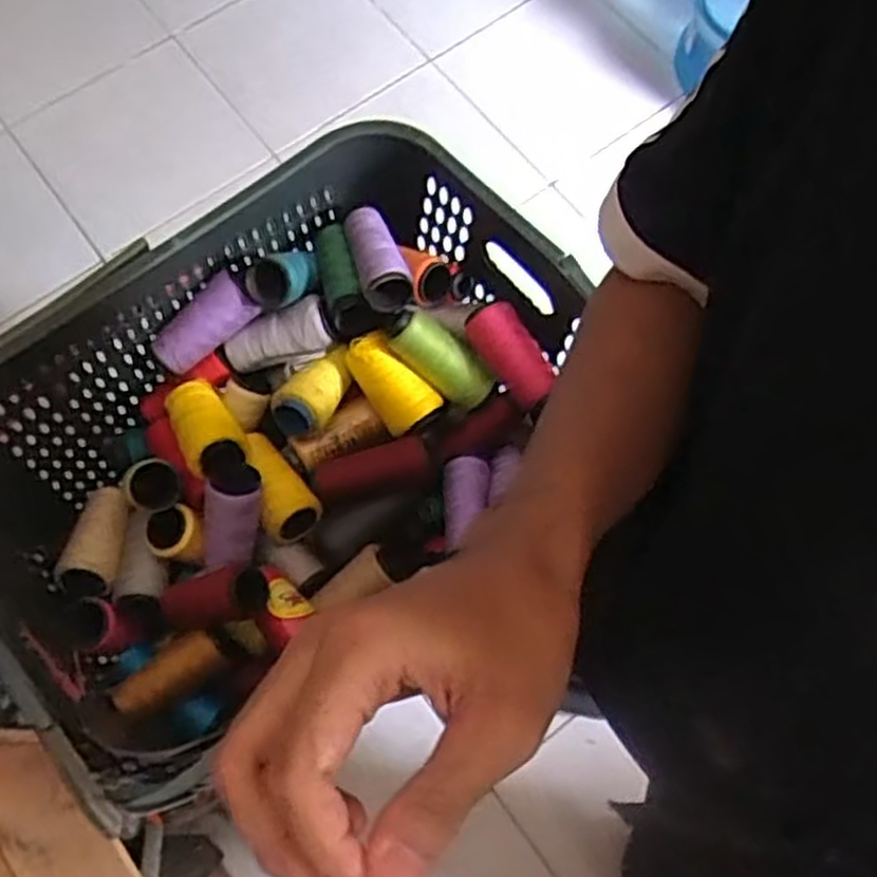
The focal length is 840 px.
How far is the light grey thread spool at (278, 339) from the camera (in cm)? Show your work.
Edges: (228, 363), (325, 319)
Real size: about 10.3 cm
Size in pixels = sqrt((325 - 228)^2 + (363 - 319)^2) = 107 px
Depth = focal length * real size / size in pixels = 840 * 10.3 / 107 = 80.9 cm
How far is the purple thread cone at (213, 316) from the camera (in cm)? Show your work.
Edges: (158, 360), (244, 289)
Real size: about 10.8 cm
Size in pixels = sqrt((244 - 158)^2 + (360 - 289)^2) = 112 px
Depth = focal length * real size / size in pixels = 840 * 10.8 / 112 = 81.0 cm
